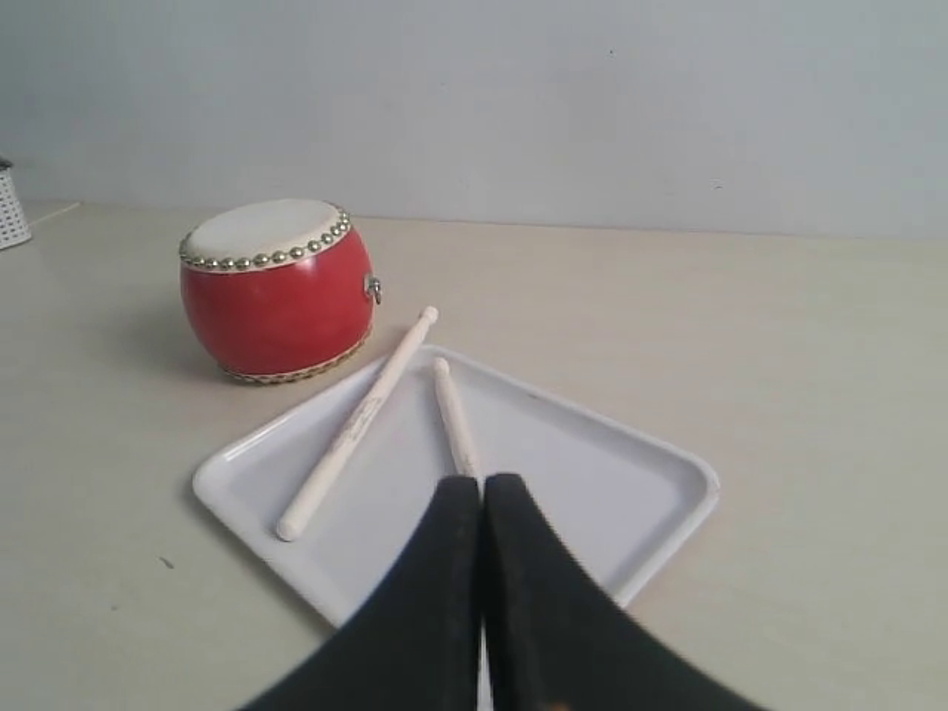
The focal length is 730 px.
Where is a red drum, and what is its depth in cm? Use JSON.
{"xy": [282, 289], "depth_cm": 49.2}
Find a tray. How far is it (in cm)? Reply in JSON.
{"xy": [624, 496], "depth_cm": 39.2}
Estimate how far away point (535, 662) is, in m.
0.07
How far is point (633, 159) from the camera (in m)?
0.67
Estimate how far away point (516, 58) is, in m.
0.67
